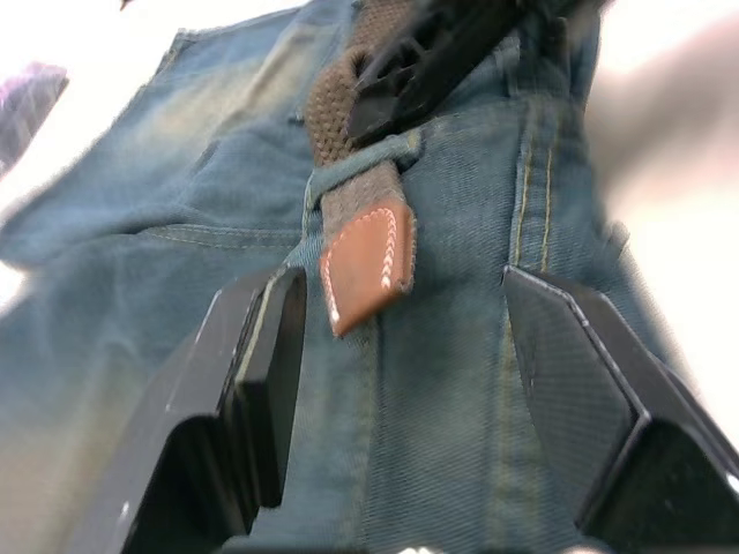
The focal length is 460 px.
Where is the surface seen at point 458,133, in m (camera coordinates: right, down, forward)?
(0.030, -0.047, 0.150)

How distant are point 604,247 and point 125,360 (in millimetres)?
204

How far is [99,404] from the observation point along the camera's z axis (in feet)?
0.67

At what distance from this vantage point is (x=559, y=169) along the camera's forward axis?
139 mm

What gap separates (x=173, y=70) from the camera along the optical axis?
1.312 ft

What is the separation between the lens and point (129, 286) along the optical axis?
0.23 m

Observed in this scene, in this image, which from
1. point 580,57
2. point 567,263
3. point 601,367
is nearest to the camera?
point 601,367

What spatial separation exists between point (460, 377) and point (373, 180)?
2.67 inches

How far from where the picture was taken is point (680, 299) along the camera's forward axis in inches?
5.23

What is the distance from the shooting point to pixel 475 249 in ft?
0.42

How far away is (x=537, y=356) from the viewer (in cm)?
8.3

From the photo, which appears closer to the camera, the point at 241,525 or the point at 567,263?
the point at 241,525

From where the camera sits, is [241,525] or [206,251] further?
[206,251]

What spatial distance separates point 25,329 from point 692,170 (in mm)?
328

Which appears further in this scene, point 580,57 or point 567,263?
point 580,57

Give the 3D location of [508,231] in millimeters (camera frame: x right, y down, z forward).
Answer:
(40, -12, 128)

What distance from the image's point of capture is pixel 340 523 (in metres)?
0.12

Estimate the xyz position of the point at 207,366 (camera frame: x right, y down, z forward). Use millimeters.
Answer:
(-21, 12, 60)

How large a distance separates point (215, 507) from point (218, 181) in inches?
8.31

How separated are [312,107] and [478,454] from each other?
14.5cm

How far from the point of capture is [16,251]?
11.93 inches

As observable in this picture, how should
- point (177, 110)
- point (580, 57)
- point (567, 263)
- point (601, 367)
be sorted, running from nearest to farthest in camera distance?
point (601, 367), point (567, 263), point (580, 57), point (177, 110)

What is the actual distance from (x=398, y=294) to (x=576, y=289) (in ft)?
0.15
